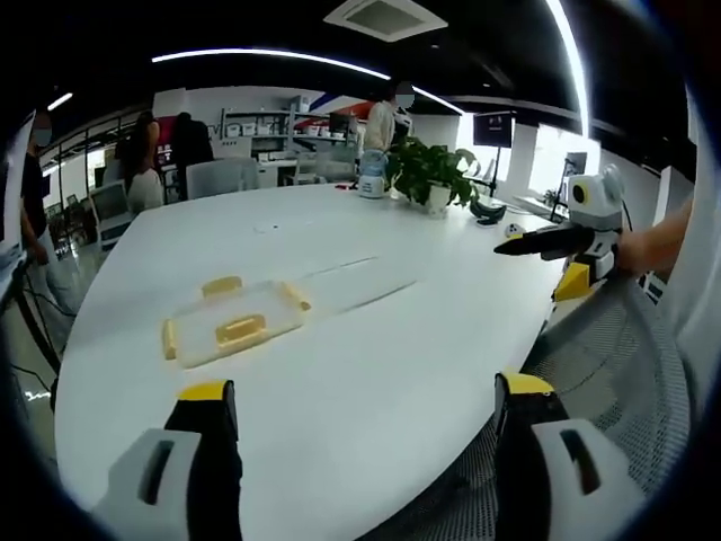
Tell me if pixel 430,349 is farther away than pixel 304,165.
no
Depth reading at pixel 380,124?
about 120.1 centimetres
How much greater is the camera distance to pixel 459,240 than to pixel 563,294?
about 47.2 centimetres
Which sits in front relative to the camera, pixel 374,210 or pixel 225,262?
pixel 225,262
I'd like to know the distance between pixel 430,349 and pixel 380,124.
about 132.3 centimetres
